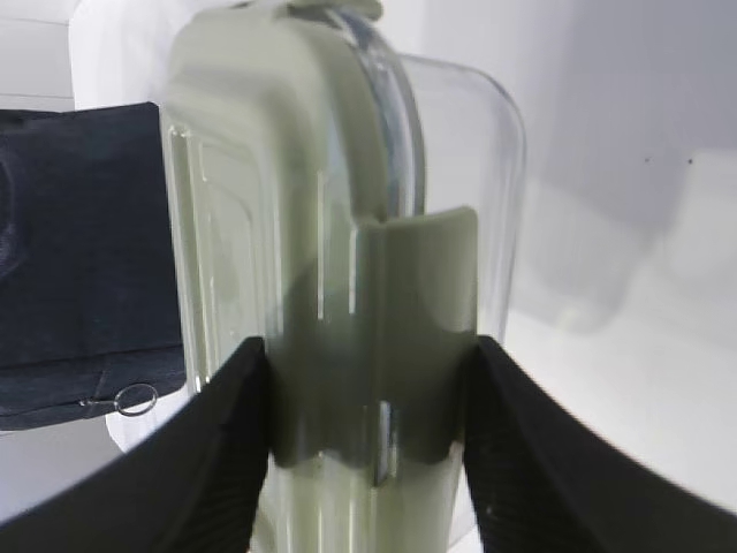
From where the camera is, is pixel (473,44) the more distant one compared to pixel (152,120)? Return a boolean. False
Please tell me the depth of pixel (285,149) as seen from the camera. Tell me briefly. Its depth is about 0.088 meters.
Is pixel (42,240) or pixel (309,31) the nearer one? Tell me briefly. Pixel (309,31) sits closer.
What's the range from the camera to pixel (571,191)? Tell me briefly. 0.183 meters from the camera.
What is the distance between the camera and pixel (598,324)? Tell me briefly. It's roughly 0.182 meters from the lens.
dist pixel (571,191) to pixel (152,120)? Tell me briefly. Around 0.388 meters.
